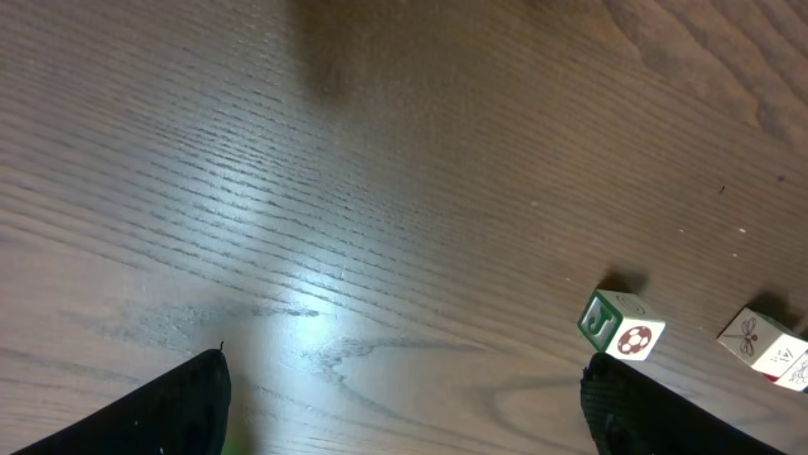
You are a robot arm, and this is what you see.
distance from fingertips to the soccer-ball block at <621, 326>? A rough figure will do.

Looks like 7 in.

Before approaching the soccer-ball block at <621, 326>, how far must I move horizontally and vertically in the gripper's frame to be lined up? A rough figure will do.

Move the gripper 5 in right and 3 in down.

